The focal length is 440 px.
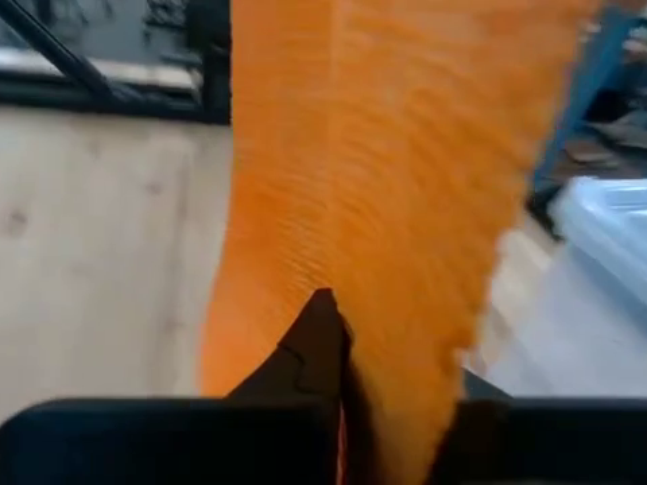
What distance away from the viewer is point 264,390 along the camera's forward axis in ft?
0.20

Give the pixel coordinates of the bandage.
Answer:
(392, 162)

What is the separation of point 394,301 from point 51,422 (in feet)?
0.20

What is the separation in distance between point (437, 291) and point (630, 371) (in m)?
0.21

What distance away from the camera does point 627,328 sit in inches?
8.67

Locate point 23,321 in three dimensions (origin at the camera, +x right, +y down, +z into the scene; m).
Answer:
(-0.195, 0.051, 0.270)

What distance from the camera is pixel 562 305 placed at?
257 millimetres

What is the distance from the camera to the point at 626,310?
0.22 metres

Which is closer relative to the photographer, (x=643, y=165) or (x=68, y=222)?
(x=68, y=222)

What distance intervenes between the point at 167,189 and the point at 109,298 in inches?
5.87

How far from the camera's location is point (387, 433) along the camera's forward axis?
2.67 inches

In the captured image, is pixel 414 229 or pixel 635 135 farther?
pixel 635 135

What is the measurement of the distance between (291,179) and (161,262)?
24.7 cm

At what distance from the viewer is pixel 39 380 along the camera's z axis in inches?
9.55

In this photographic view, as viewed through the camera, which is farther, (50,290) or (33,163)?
(33,163)

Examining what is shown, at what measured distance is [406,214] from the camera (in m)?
0.08

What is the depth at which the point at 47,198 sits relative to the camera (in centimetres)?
36.7

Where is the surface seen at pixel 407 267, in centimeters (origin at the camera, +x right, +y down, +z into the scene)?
(1.5, 0.5, 8.1)
